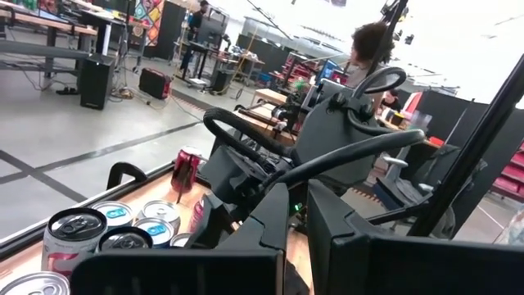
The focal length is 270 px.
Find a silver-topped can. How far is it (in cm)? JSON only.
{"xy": [160, 209], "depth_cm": 40.5}
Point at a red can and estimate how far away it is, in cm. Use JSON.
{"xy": [188, 158], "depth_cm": 72.2}
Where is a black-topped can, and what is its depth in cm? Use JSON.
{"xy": [124, 238], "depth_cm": 29.3}
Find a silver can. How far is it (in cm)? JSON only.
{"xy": [77, 225], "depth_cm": 28.5}
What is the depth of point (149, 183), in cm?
74.3
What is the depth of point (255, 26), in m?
5.06
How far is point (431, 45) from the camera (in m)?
4.33
